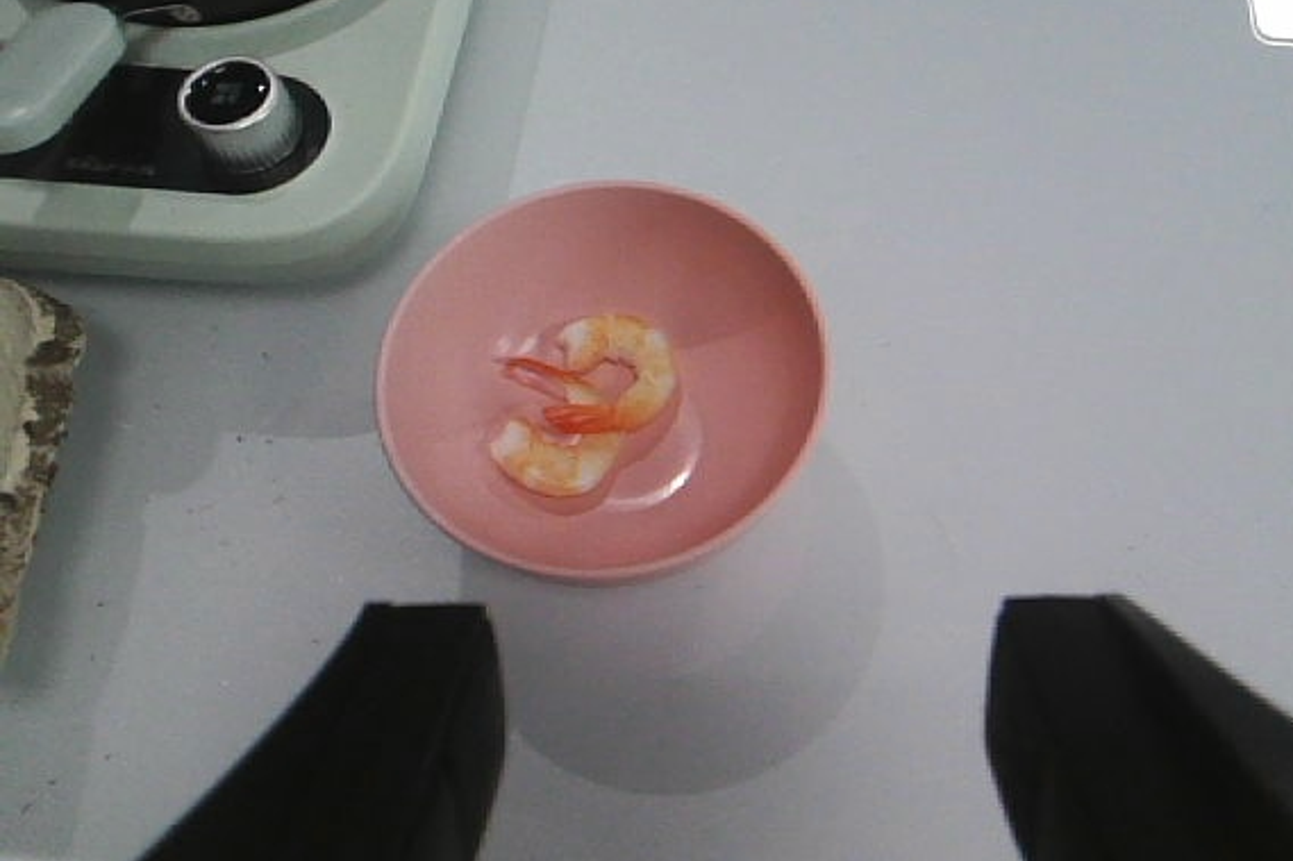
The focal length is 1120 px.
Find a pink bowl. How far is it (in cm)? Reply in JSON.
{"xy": [660, 253], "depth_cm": 37.2}
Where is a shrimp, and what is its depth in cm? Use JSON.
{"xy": [548, 464], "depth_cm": 35.8}
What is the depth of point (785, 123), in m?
0.449
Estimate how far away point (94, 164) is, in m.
0.366
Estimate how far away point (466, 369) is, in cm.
36.3
